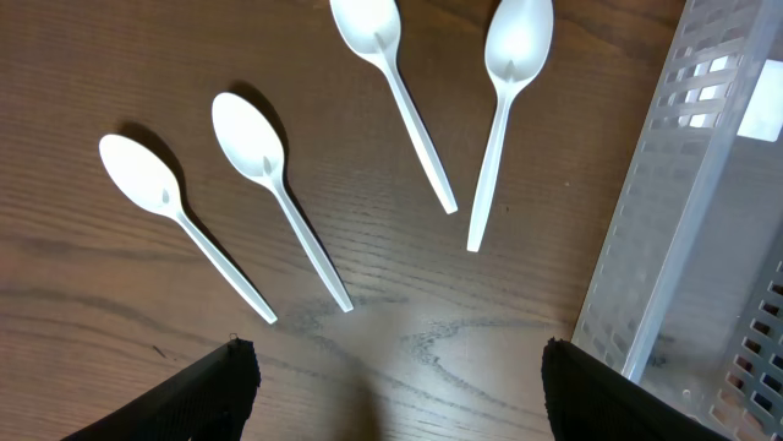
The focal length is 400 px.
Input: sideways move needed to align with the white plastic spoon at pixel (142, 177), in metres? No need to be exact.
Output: Roughly 0.17 m to the left for the white plastic spoon at pixel (142, 177).
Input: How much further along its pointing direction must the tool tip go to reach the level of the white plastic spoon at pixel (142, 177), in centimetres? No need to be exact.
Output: Around 18 cm forward.
